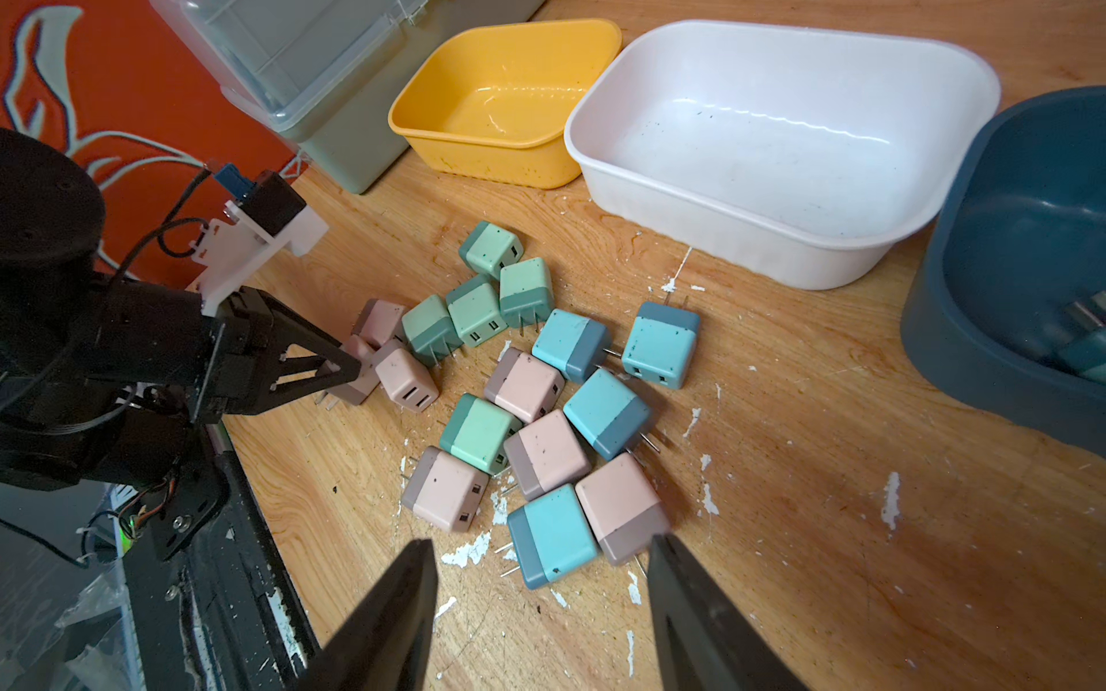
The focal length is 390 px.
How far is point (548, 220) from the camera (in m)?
0.379
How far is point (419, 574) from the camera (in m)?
0.080
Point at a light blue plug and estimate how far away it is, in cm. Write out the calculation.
Pixel: (554, 534)
Edge pixels: (516, 552), (587, 521)
Span in the image = √((587 − 516)² + (552 − 521)²) = 77 px
Real span ≈ 4.7 cm
Distance from the camera = focal length × real span ÷ span in the image = 390 × 4.7 ÷ 77 = 23.8 cm
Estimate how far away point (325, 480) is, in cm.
33.7
